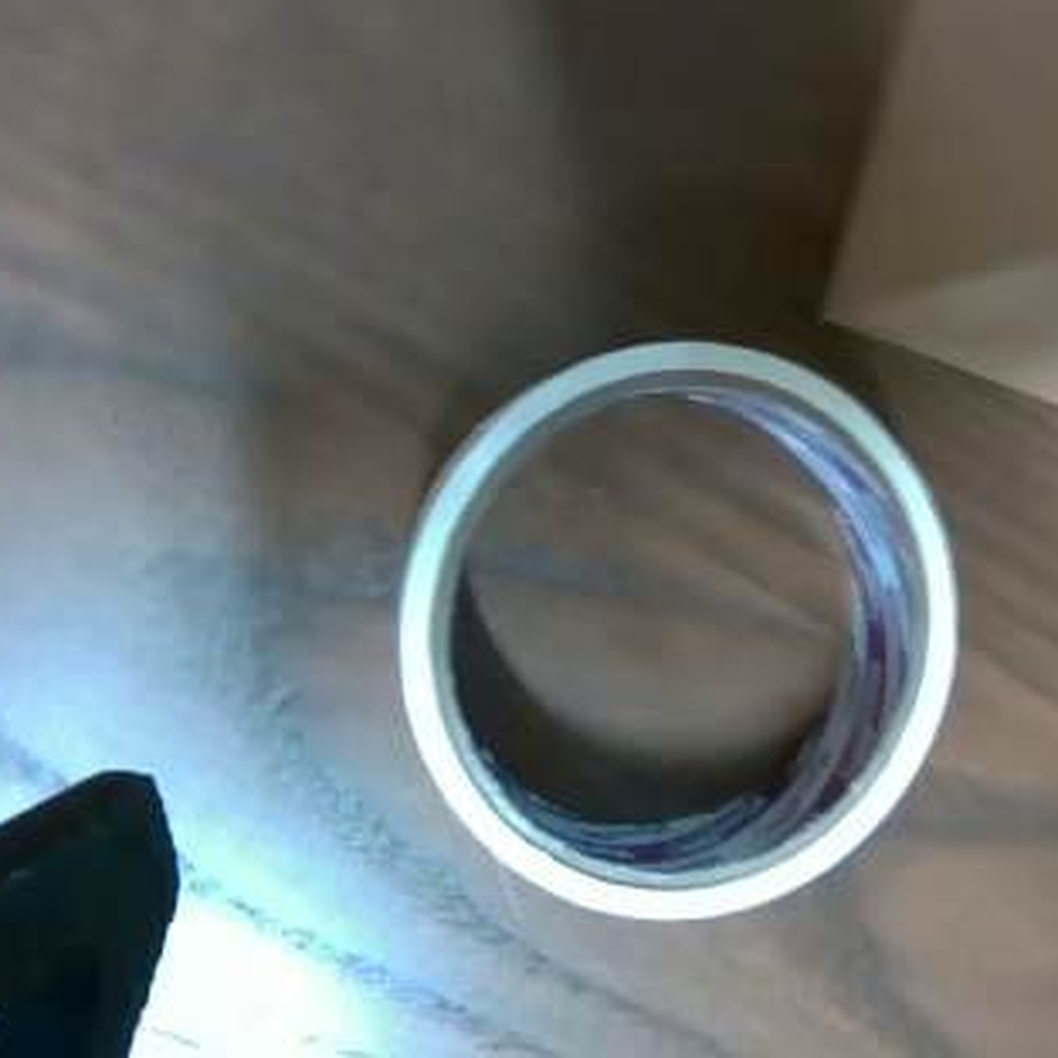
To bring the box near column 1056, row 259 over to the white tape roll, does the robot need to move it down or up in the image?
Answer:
down
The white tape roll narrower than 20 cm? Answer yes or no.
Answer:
yes
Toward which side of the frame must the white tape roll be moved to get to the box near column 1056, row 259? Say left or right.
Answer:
right
